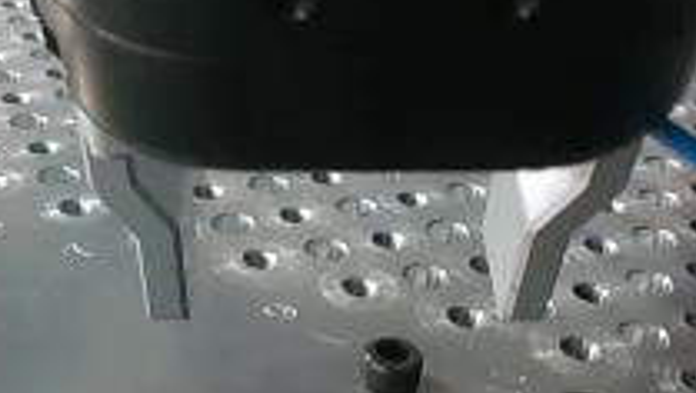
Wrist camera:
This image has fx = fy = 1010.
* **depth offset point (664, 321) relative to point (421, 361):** 0.03 m
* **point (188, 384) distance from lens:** 0.15 m
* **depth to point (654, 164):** 0.26 m
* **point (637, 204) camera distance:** 0.23 m
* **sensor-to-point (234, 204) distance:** 0.21 m
